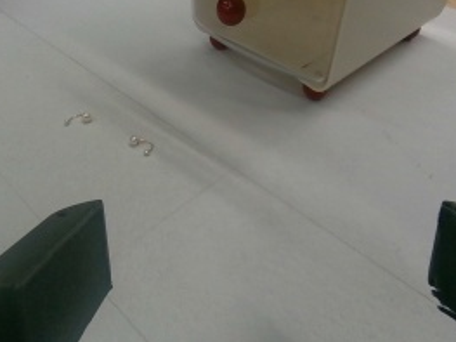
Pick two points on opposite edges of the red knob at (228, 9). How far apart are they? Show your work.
True size ≈ 1.6 cm
Edge pixels: (217, 9), (245, 9)
Size in pixels = 245 - 217 = 28 px
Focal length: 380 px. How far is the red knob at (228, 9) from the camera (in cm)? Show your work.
Depth = focal length × true size / size in pixels = 380 × 1.6 / 28 = 21.7 cm
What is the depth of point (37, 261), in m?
0.067
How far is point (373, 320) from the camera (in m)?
0.154
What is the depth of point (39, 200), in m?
0.193
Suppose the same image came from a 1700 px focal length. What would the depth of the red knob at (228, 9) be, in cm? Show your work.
Depth = focal length × true size / size in pixels = 1700 × 1.6 / 28 = 97.1 cm
